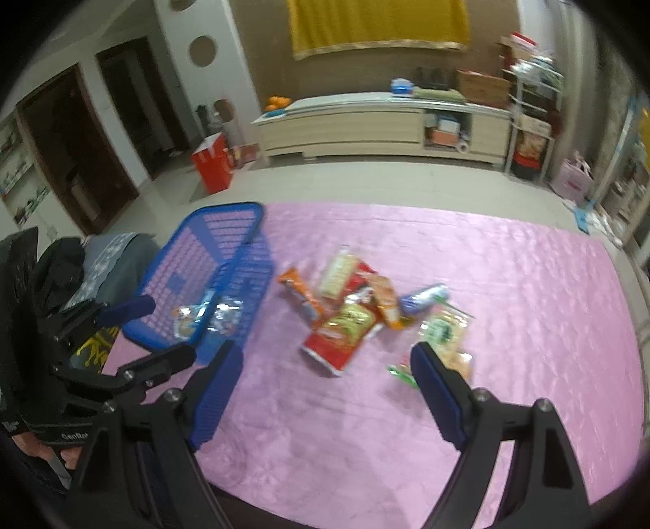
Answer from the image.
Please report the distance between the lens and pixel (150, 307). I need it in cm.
17.8 cm
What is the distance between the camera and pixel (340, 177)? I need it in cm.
138.6 cm
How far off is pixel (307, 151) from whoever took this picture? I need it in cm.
153.3 cm
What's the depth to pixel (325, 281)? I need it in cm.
38.3 cm
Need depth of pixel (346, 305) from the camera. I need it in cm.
35.4 cm
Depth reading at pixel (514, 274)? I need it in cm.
33.8 cm
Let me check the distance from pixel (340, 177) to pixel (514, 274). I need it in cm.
122.3 cm
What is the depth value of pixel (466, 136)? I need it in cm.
117.2 cm
